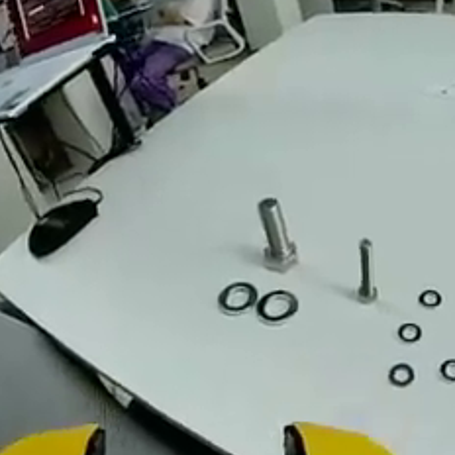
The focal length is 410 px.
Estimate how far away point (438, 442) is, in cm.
20.6
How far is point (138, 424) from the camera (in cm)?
31.7
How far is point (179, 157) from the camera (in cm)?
62.2
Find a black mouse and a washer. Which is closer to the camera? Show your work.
Black mouse: pixel (67, 218), depth ≈ 54.7 cm
Washer: pixel (273, 297), depth ≈ 35.4 cm
Depths: 35.4 < 54.7
Answer: washer
